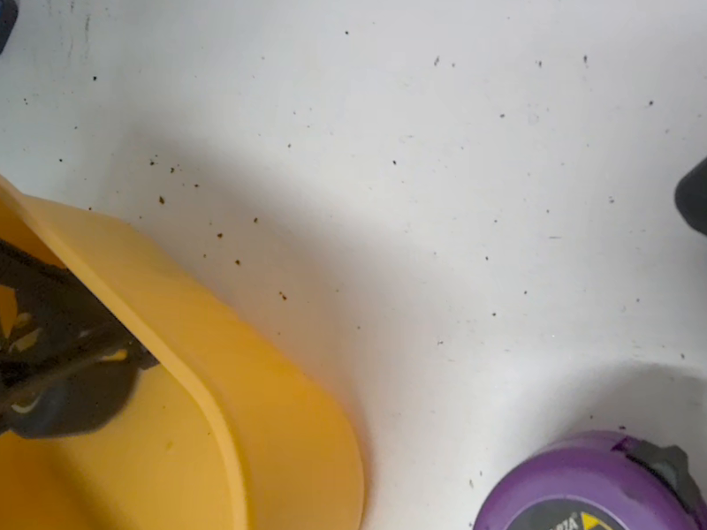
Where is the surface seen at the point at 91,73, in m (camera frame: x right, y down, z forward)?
(-0.138, -0.100, 0.392)

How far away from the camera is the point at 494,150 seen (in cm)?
20.7

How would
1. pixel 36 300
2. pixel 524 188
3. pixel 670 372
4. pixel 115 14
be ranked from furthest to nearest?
pixel 115 14, pixel 36 300, pixel 524 188, pixel 670 372

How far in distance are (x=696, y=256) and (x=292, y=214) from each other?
17.0 centimetres

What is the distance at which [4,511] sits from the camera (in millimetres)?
344

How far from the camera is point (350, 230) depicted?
249 millimetres

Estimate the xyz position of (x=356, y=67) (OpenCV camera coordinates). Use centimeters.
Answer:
(0.4, -7.6, 25.6)

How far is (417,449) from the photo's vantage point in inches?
8.56

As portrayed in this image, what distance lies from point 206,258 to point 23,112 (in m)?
0.201

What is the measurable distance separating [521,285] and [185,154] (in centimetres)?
19.6

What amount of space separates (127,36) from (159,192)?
0.091 m

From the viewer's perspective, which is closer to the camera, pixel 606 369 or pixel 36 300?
pixel 606 369

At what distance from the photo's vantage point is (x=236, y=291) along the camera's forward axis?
0.291m

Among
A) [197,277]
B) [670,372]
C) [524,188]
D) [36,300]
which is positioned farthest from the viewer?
[197,277]

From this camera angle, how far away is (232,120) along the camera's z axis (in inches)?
12.01

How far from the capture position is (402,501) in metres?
0.220

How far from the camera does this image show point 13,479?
1.190 ft

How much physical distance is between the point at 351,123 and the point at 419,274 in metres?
0.069

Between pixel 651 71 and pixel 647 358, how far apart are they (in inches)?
3.31

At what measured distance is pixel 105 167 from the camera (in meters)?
0.373

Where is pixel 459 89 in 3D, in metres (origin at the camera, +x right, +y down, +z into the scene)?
(0.041, -0.061, 0.220)

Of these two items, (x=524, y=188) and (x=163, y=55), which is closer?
(x=524, y=188)

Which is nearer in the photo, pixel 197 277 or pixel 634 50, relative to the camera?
pixel 634 50
